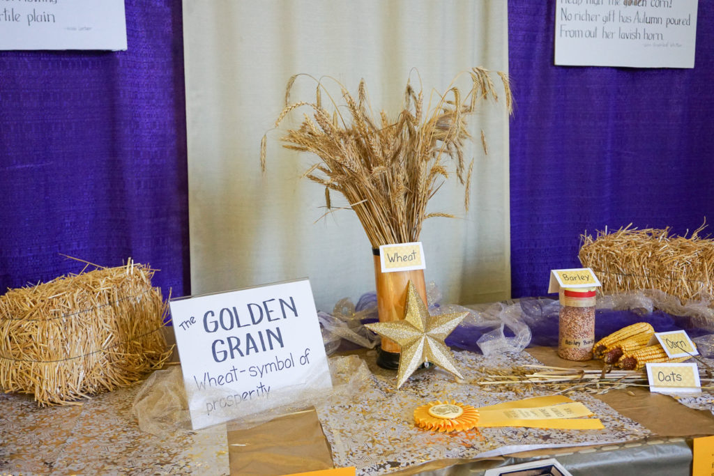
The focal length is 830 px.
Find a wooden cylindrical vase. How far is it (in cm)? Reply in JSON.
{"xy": [393, 304], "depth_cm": 142.4}
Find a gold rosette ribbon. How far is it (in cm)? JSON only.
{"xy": [507, 415], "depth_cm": 127.2}
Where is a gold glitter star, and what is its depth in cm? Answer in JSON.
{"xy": [420, 336], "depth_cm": 138.1}
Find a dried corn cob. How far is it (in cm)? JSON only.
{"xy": [646, 357], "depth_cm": 140.8}
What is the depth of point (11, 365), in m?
1.35
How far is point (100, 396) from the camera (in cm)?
138.0
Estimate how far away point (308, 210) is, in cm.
190.3
